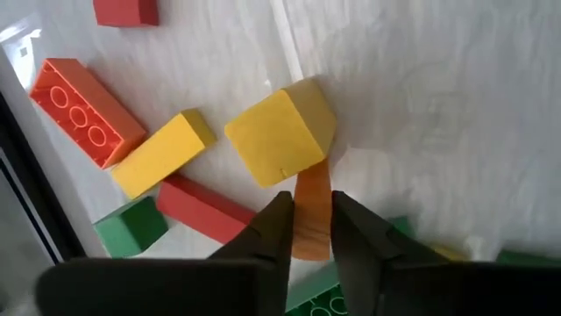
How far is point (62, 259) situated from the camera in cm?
23.6

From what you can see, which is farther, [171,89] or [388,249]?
[171,89]

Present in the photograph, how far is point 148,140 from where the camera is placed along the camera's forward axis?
17.2cm

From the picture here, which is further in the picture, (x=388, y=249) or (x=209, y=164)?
(x=209, y=164)

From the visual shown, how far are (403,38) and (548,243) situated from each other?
129mm

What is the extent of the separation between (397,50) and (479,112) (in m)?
0.049

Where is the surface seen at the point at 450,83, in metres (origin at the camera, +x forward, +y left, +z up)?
(0.134, -0.079, 0.037)

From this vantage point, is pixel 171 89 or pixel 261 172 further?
pixel 171 89

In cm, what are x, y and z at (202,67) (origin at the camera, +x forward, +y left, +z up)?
(16.5, 4.7, 5.5)

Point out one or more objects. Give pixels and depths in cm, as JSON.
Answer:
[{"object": "orange block", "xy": [311, 211], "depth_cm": 9.6}, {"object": "yellow cube", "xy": [282, 133], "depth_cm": 9.9}, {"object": "red bar", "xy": [203, 208], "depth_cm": 18.1}]

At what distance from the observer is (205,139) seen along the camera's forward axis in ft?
0.552

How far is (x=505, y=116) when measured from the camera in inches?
5.20

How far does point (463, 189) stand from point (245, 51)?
137 millimetres

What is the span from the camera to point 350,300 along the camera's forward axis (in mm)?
83

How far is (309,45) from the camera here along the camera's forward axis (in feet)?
0.478

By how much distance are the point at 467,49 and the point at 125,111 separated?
0.194 meters

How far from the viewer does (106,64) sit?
7.15 inches

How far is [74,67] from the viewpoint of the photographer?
0.568ft
